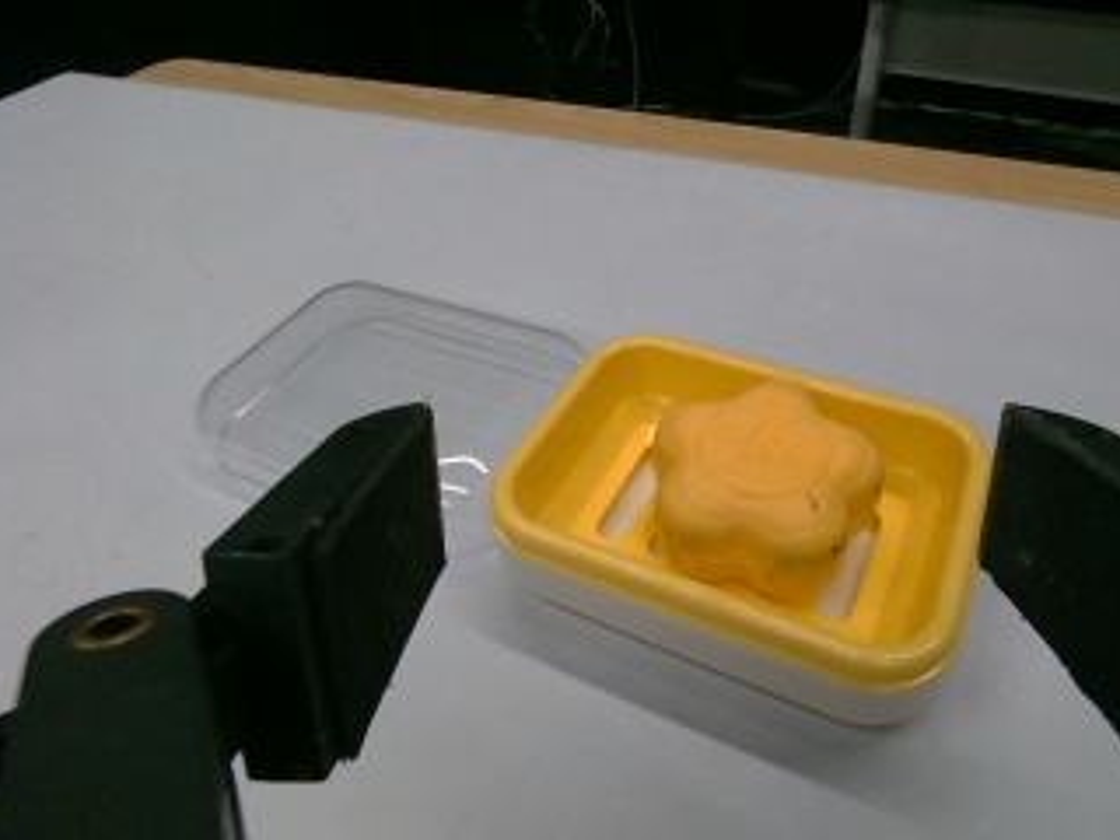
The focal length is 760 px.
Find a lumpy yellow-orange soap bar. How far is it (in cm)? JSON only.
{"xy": [768, 470], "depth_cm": 20.0}
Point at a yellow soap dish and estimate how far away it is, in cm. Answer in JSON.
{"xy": [852, 652], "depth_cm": 17.5}
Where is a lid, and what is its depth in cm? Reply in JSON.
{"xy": [376, 348], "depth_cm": 32.0}
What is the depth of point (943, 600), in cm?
18.4
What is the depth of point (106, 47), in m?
0.869
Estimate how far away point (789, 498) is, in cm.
19.3
